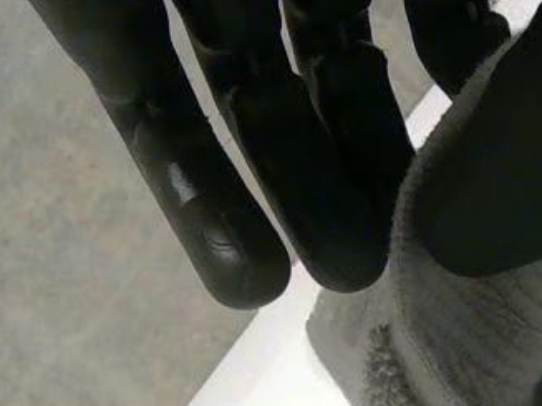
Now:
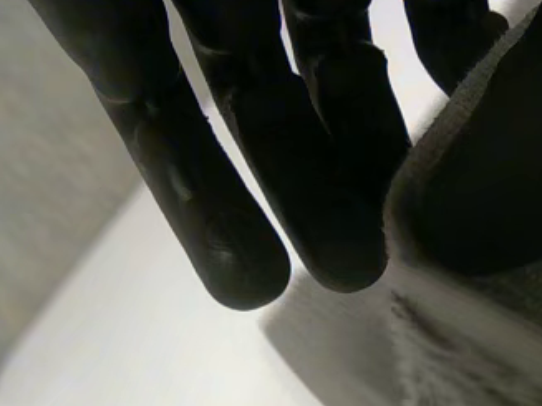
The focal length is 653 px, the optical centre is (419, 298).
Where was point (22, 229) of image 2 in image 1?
[140, 362]
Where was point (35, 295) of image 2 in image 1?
out of view
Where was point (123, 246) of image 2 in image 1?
[231, 376]
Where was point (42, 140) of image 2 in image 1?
[162, 273]
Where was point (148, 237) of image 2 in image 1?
[253, 367]
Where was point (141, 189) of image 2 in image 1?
[254, 319]
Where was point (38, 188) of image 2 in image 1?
[157, 320]
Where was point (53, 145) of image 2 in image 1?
[172, 278]
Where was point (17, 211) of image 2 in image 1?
[136, 344]
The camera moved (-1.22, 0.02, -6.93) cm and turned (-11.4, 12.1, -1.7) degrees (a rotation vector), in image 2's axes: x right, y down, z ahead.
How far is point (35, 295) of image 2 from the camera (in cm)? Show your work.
In image 1: out of view, so can't triangulate
Depth by eye ≈ 65.9 cm
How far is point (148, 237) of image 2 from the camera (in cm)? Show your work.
In image 1: (253, 367)
Lens distortion: small
With the camera's turn undone = (253, 367) rotated by (11.4, -12.1, 1.7) degrees = (95, 229)
Shift in x = 95 - 148 = -53 px
Pixels from centre = 95 - 419 = -324 px
Depth = (focal length × move right - pixels from centre × move ahead) / shift = (653 × (-1.22) - (-324) × (-6.93)) / (-53) = (-796.66 - 2245.32) / (-53) = -3041.98 / (-53) = 57.4 cm
